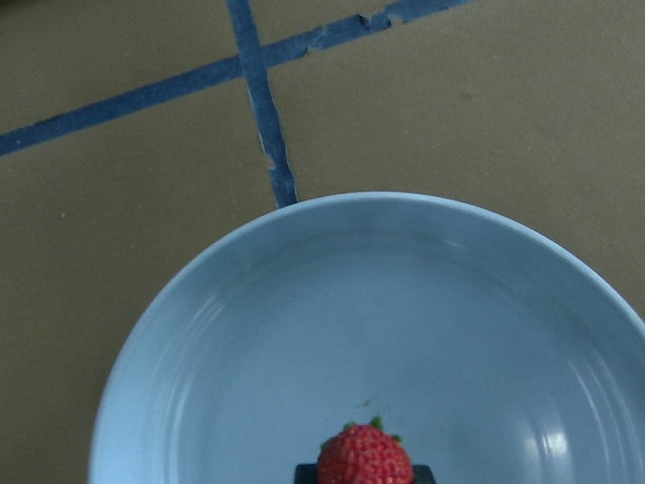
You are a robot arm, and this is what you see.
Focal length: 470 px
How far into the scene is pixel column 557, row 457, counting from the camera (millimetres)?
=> 162
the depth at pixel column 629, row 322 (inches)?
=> 6
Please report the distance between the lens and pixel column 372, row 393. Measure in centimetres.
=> 17
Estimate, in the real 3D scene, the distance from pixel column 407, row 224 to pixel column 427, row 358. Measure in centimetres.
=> 5
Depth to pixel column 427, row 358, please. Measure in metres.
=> 0.17
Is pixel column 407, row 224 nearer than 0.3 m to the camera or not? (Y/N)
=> Y
